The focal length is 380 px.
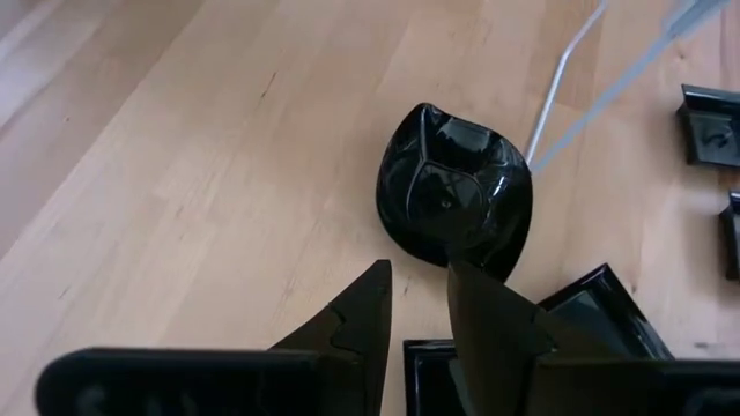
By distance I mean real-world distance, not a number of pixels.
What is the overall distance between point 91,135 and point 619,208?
0.329m

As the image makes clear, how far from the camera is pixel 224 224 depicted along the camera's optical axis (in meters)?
0.209

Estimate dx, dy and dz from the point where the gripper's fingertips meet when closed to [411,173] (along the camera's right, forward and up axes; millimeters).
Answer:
(10, 95, 40)

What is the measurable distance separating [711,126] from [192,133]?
0.347 m

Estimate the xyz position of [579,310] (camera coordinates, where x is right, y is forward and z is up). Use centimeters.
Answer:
(11.3, 20.4, -5.4)

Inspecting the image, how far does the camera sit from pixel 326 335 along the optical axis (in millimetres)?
62

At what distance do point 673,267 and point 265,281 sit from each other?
24.5cm

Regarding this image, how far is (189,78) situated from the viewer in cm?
24.1

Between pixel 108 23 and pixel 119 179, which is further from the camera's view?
pixel 108 23

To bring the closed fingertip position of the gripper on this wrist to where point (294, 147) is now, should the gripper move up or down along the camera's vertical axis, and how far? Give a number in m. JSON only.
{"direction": "up", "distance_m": 0.059}

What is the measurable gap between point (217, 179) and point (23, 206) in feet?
0.330

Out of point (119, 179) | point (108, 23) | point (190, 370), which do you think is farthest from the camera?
point (108, 23)

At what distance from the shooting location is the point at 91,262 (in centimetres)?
19.3

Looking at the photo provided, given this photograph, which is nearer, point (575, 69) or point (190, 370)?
point (190, 370)

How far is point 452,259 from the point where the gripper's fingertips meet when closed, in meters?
0.092

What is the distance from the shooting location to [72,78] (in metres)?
0.231

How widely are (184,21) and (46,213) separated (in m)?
0.151

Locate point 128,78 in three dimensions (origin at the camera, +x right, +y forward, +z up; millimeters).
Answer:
(-155, 235, 85)

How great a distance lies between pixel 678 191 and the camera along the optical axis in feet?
0.819

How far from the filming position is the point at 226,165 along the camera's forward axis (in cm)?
22.2

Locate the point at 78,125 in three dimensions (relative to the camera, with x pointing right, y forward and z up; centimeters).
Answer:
(-17.5, 22.0, 5.2)

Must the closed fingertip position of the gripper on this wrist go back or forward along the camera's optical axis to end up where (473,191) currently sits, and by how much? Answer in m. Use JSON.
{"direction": "forward", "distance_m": 0.097}

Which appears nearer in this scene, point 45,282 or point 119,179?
point 45,282

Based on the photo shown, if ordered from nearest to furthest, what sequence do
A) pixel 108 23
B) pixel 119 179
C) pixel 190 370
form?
pixel 190 370
pixel 119 179
pixel 108 23

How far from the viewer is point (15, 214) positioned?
198 millimetres

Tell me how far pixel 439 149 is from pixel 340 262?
0.277ft

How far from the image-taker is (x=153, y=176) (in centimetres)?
21.4
